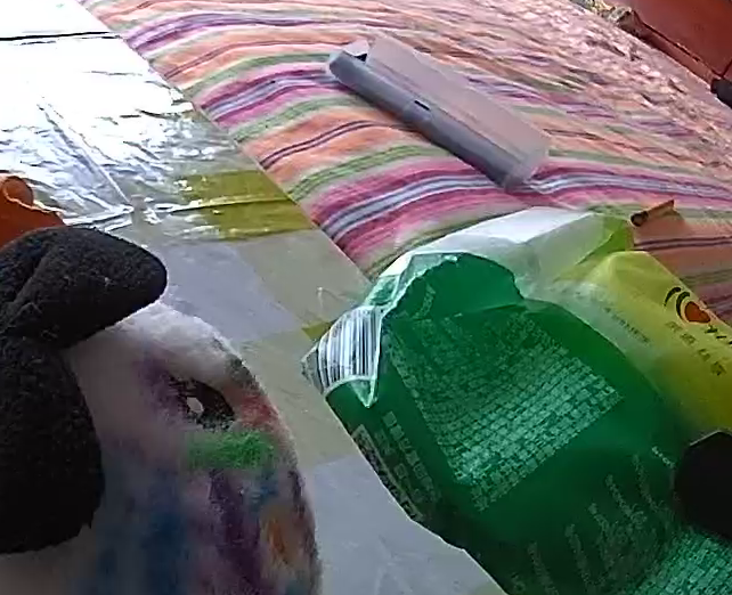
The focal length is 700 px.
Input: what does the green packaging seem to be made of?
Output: it looks like thin, shiny plastic.
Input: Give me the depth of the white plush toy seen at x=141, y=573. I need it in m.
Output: around 0.077 m
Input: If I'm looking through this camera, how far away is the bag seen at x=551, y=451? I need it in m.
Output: around 0.122 m
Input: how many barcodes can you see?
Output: there's one barcode in view.
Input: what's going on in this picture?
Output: a stained fuzzy object with black parts, a shiny covered surface, some crinkly packaging and a clear case are spread around on and beside a colorful striped cloth.
